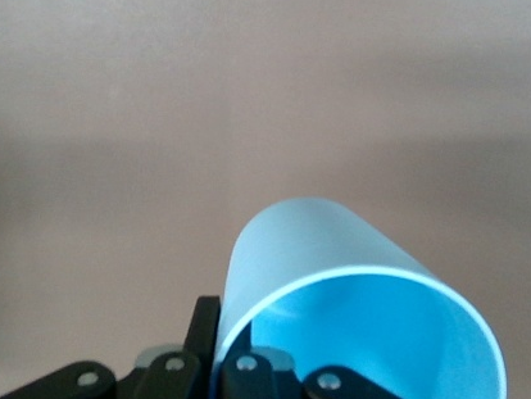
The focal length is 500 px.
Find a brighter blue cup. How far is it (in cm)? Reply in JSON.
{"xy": [328, 291], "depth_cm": 21.3}
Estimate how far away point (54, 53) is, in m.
0.406
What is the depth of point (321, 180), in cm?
42.2
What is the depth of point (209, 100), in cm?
40.9
